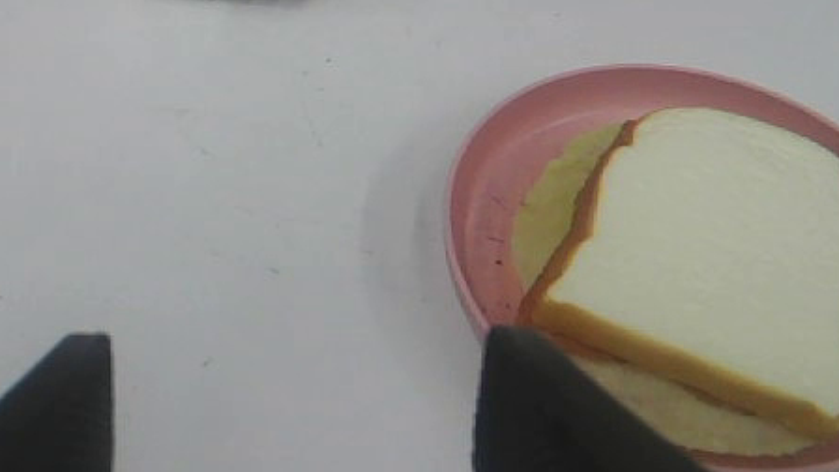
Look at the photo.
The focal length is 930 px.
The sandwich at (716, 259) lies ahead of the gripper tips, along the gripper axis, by 23 centimeters.
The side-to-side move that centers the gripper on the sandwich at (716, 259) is 17 centimeters right.
